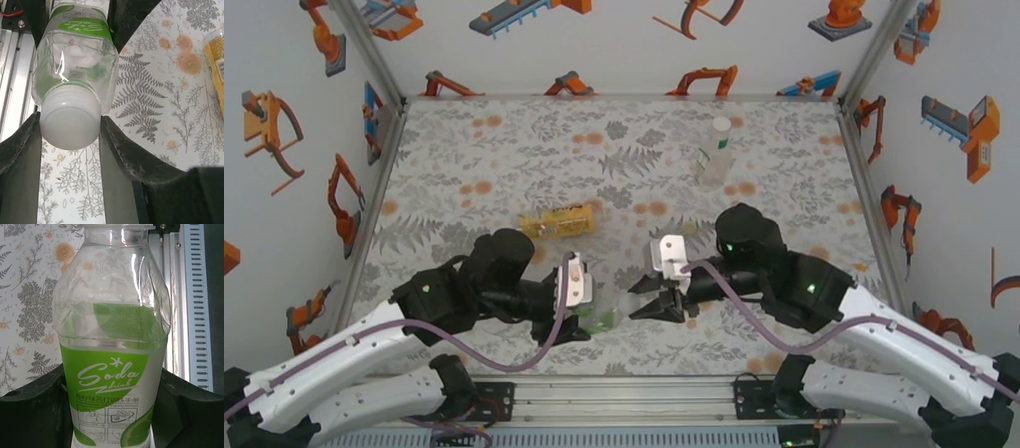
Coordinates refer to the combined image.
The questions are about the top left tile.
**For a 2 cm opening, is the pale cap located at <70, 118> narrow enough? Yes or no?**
no

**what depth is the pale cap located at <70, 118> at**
It's roughly 13.4 cm from the lens.

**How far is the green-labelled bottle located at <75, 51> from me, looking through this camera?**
It's about 16.4 cm away.

